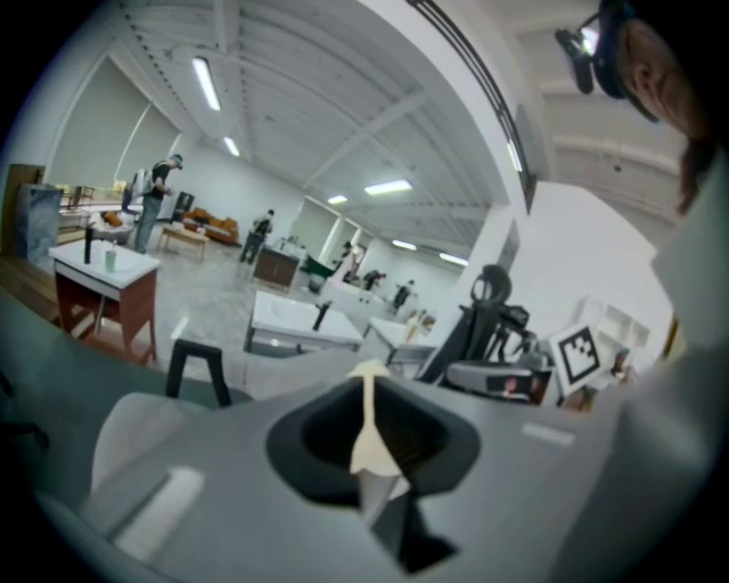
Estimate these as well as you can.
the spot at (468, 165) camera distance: 5.3ft.
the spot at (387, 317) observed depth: 15.2ft.
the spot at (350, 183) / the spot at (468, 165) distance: 9.3ft.
